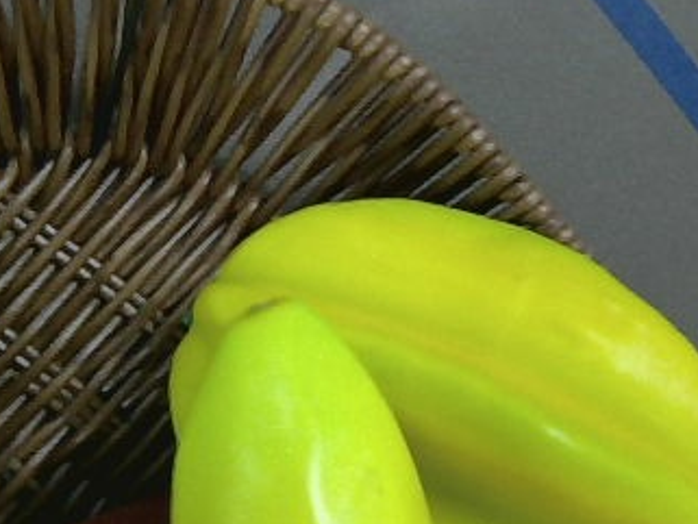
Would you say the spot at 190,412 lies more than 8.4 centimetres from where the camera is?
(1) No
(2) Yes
2
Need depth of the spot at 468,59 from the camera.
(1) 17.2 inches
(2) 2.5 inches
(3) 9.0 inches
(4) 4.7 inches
3
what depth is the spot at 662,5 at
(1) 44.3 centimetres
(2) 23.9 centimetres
2
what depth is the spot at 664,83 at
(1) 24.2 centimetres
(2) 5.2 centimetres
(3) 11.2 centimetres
1
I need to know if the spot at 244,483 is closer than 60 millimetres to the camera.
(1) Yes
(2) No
2
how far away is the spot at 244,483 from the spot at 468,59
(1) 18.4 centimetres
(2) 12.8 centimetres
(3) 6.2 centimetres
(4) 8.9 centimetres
2
